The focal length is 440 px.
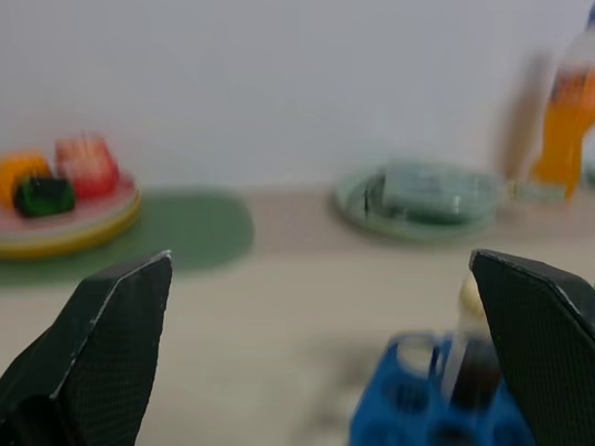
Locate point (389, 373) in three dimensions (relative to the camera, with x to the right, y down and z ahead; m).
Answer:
(0.054, 0.089, 0.256)

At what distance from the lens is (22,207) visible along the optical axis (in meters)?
0.438

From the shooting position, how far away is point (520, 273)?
0.083 m

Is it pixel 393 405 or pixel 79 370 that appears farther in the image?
pixel 393 405

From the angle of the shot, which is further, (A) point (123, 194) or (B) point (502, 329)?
(A) point (123, 194)

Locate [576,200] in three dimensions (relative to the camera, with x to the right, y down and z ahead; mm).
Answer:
(396, -31, 630)

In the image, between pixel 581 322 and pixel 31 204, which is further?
pixel 31 204

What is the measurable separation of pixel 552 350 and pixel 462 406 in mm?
192

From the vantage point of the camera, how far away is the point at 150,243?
0.466 metres

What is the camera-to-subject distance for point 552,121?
56.9 centimetres

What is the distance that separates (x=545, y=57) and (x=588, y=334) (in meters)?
0.653

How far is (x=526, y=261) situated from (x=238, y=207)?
48.3 cm

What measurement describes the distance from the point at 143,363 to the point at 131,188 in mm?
458

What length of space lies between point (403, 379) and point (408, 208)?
276 mm

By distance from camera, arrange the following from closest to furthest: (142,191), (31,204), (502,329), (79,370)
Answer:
1. (79,370)
2. (502,329)
3. (31,204)
4. (142,191)

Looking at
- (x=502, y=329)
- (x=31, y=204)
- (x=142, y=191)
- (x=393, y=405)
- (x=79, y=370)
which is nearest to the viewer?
(x=79, y=370)

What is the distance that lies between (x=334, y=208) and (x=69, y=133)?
34.3cm

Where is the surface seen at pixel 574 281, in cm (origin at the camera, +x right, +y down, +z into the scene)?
(4.7, 1.0, 7.5)

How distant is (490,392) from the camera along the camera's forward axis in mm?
237

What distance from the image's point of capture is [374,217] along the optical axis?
51.0 centimetres

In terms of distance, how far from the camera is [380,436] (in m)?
0.225

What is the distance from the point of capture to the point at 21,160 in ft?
1.589

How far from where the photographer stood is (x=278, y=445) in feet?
0.850
